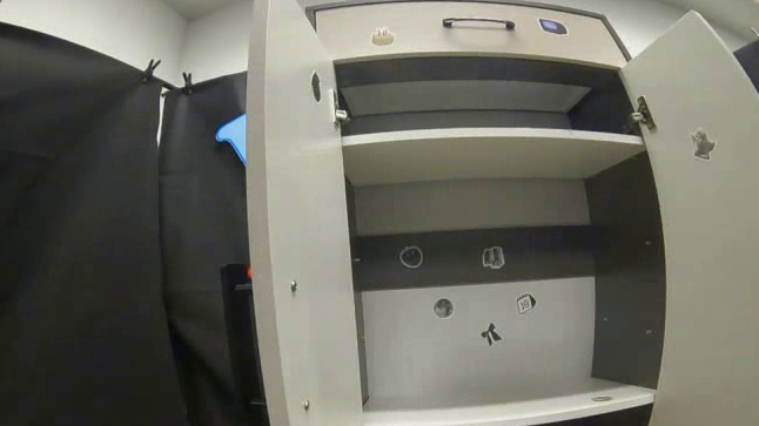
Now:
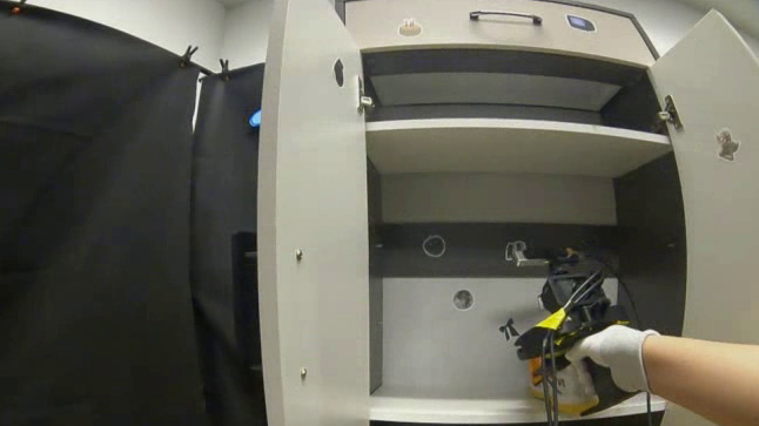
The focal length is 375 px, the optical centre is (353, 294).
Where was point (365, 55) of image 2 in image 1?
[338, 66]
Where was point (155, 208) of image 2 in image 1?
[124, 229]
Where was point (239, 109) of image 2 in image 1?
[203, 125]
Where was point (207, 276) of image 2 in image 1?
[181, 297]
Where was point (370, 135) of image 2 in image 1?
[347, 148]
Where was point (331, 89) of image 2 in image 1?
[310, 103]
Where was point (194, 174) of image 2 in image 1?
[161, 192]
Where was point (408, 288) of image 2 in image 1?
[388, 300]
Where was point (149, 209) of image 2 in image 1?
[118, 231]
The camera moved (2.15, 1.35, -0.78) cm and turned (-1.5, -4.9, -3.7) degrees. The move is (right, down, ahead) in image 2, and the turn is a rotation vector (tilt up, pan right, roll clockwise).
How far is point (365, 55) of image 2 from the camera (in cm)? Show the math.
Same point in image 1: (338, 66)
Lens distortion: too large to triangulate
Estimated depth ≈ 46.5 cm
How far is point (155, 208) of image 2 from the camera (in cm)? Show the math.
Same point in image 1: (124, 229)
Lens distortion: too large to triangulate
Estimated depth ≈ 87.4 cm
